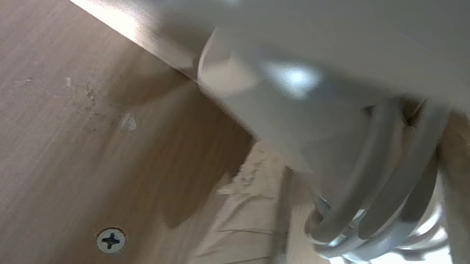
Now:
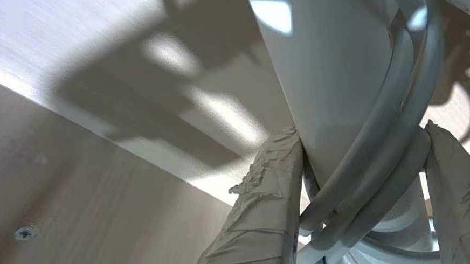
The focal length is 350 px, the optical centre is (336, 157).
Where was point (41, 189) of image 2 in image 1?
[130, 169]
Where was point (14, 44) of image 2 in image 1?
out of view
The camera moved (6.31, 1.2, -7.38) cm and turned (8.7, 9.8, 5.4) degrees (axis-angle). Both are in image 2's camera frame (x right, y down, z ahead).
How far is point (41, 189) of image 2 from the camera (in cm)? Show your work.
Same point in image 1: (130, 169)
Lens distortion: too large to triangulate
Depth ≈ 17.5 cm
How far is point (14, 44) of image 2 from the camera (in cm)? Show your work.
Same point in image 1: out of view, so can't triangulate
Depth ≈ 16.3 cm
